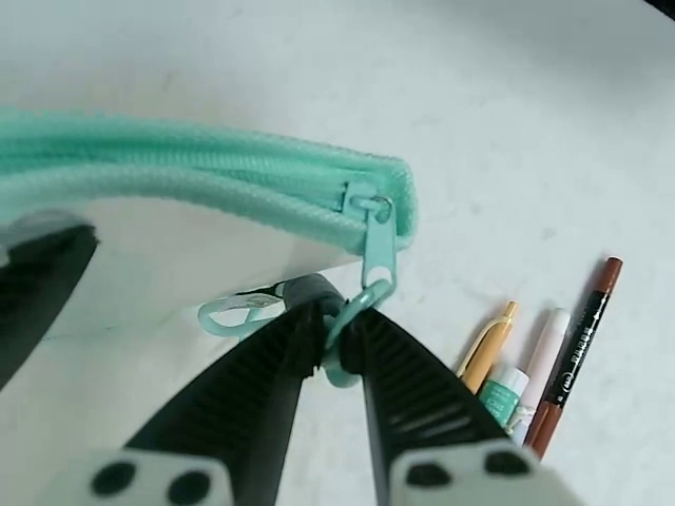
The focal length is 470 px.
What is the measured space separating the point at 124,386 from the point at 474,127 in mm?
259

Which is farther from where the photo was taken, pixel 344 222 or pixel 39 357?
pixel 39 357

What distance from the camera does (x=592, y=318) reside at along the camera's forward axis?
1.018ft

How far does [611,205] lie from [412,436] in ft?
0.955

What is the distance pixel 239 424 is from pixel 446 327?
22.2 cm

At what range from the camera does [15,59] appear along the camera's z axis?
26.4 cm

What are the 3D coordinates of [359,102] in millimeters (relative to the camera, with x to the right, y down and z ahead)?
(7, -93, 293)

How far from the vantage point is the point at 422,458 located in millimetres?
82

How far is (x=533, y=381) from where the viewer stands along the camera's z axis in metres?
0.298

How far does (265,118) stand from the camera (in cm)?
28.2

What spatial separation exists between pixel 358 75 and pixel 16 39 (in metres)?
0.195

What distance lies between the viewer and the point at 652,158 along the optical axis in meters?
0.323

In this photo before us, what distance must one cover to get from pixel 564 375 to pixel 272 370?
259 mm

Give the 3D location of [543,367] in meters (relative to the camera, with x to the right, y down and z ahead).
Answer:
(0.122, 0.071, 0.297)

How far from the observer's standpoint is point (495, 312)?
0.302 metres

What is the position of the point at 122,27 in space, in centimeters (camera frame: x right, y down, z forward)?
(-12.8, -12.8, 27.1)

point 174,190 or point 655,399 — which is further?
point 655,399

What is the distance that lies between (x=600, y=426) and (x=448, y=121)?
22.1cm

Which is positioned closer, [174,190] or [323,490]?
[174,190]

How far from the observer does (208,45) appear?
0.278 m

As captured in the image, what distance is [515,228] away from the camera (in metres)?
0.307
